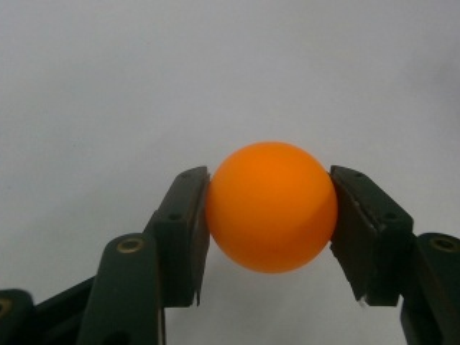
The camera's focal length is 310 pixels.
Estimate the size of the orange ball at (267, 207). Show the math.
Physical size ≈ 3.6 cm
Edges: (206, 207), (337, 207)
Apparent size = 337 - 206 = 131 px
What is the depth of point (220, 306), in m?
0.143
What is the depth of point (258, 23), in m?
0.243
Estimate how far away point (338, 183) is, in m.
0.088
